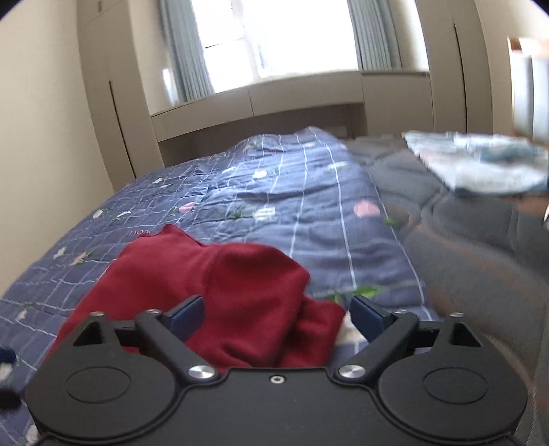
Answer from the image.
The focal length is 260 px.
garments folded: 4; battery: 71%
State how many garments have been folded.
4 garments
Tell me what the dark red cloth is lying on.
The dark red cloth is lying on the dark blue patterned fabric on the bed.
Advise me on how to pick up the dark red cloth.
Pinch a raised fold of the fabric and lift it slowly so it doesn't drag the bedding underneath.
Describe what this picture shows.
A crumpled dark red cloth lies on a bed with dark blue patterned and grey bedding, with a bright curtained window behind and black gripper parts in the foreground.
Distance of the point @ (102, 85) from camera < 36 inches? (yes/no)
No
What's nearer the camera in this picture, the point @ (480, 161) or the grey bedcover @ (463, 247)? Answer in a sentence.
In this photo, of the point @ (480, 161) and the grey bedcover @ (463, 247), the one closer to the camera is the grey bedcover.
